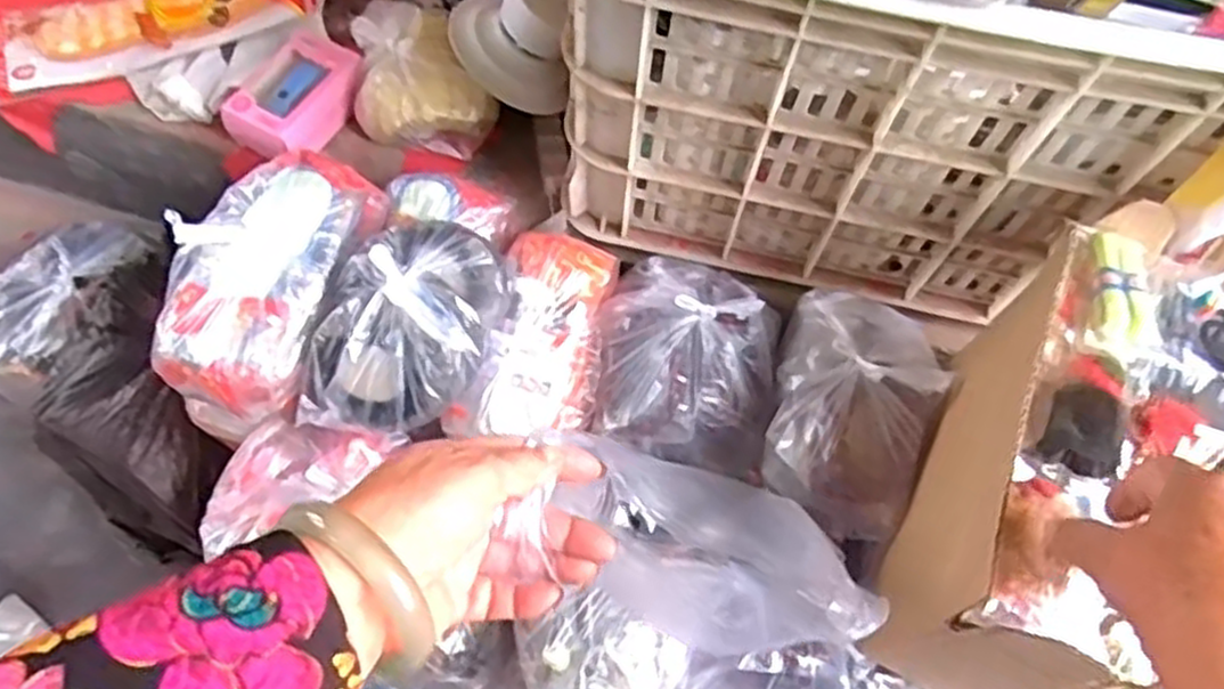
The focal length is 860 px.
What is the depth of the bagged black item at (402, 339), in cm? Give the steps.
Endpoints: (403, 224), (403, 433)
Physical size ≈ 14.3 cm
Size in pixels = 433 − 224 = 209 px
Distance = focal length × physical size ÷ size in pixels = 860 × 14.3 ÷ 209 = 58.8 cm
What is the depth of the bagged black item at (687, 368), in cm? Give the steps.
Endpoints: (710, 267), (665, 460)
Physical size ≈ 14.6 cm
Size in pixels = √((710 − 665)² + (460 − 267)²) = 198 px
Distance = focal length × physical size ÷ size in pixels = 860 × 14.6 ÷ 198 = 63.4 cm
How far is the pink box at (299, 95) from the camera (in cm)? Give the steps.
Endpoints: (247, 147), (351, 50)
Physical size ≈ 11.9 cm
Size in pixels = √((351 − 247)² + (147 − 50)²) = 142 px
Distance = focal length × physical size ÷ size in pixels = 860 × 11.9 ÷ 142 = 72.1 cm
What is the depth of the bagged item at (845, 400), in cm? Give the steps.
Endpoints: (905, 315), (827, 533)
Physical size ≈ 16.6 cm
Size in pixels = √((905 − 827)² + (533 − 315)²) = 232 px
Distance = focal length × physical size ÷ size in pixels = 860 × 16.6 ÷ 232 = 61.5 cm
